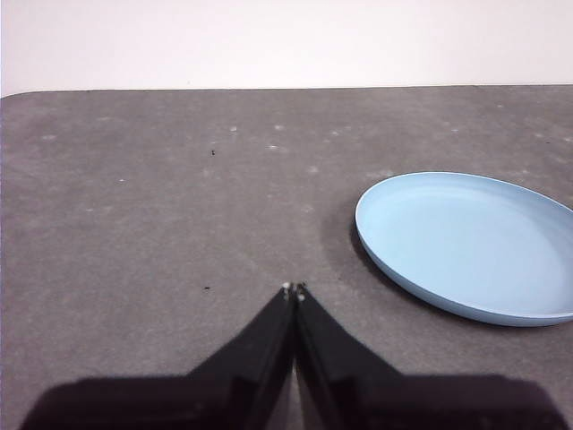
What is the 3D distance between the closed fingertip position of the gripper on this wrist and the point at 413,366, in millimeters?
155

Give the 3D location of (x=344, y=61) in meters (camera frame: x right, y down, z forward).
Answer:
(0.095, -0.288, 0.762)

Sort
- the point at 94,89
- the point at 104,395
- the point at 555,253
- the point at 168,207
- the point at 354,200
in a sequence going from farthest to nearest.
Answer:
the point at 94,89 > the point at 354,200 > the point at 168,207 > the point at 555,253 > the point at 104,395

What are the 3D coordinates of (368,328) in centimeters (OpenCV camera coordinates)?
(5.1, 7.6, 27.6)

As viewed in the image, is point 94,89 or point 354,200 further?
point 94,89

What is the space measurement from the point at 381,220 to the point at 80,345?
25.5cm

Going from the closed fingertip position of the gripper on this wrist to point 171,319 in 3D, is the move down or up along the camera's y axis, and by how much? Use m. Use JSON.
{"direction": "down", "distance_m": 0.043}

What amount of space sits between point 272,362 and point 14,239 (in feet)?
1.132

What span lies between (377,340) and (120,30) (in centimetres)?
65.4

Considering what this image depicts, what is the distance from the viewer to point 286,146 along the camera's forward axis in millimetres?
535

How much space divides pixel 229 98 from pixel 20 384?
558 millimetres

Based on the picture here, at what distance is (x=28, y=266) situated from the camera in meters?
0.315

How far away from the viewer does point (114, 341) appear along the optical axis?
0.258 metres

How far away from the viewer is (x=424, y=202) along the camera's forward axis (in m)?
0.406

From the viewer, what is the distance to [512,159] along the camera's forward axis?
0.525 metres

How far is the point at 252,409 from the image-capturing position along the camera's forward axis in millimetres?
68

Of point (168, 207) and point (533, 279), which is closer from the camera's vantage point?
point (533, 279)

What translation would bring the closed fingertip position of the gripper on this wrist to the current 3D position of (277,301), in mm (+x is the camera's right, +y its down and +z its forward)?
(-4, -3, -18)

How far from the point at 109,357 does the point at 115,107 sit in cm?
49.6

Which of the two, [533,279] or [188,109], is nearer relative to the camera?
[533,279]

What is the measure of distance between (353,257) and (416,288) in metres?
0.066

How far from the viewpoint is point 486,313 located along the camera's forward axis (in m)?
0.258

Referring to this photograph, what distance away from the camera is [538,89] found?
810 mm

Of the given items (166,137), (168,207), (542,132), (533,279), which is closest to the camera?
(533,279)

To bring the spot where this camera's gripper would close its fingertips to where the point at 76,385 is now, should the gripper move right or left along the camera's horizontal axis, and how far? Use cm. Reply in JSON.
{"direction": "left", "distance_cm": 3.0}

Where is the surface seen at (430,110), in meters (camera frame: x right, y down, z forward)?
(0.228, -0.175, 0.679)

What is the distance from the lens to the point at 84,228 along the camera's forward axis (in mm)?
359
